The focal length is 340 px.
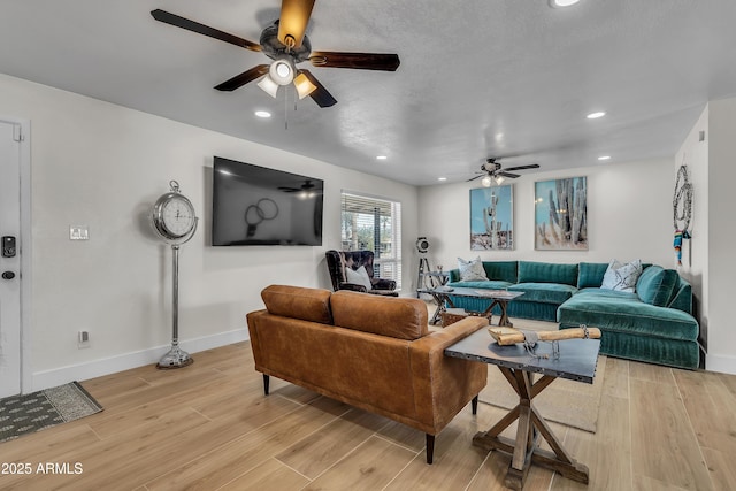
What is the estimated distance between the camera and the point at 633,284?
180 inches

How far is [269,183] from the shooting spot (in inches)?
168

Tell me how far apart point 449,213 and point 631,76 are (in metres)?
4.58

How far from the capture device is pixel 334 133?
3.88 m

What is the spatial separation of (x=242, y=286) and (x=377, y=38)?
315 cm

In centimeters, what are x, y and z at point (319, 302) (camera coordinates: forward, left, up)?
(224, 32, -38)

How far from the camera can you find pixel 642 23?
1929mm

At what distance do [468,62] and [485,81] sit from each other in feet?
1.13

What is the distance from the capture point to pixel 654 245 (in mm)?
5086

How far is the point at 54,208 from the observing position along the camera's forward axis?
9.22 ft

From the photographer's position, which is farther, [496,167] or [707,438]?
[496,167]

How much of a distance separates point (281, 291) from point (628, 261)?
5425 millimetres

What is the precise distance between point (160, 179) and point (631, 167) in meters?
6.44

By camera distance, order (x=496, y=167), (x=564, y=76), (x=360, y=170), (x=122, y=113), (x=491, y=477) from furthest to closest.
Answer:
(x=360, y=170), (x=496, y=167), (x=122, y=113), (x=564, y=76), (x=491, y=477)

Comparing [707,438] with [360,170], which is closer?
[707,438]

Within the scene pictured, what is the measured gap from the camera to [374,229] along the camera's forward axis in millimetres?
6434

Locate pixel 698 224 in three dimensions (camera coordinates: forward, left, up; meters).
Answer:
(3.47, -3.37, 0.21)

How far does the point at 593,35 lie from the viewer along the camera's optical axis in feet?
6.67

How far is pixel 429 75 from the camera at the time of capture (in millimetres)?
2533

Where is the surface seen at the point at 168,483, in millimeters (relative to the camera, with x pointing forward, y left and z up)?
(1672, 981, -1171)

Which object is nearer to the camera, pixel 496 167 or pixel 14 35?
pixel 14 35

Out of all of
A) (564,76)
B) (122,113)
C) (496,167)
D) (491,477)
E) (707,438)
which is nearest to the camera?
(491,477)

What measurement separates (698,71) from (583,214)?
3379 millimetres
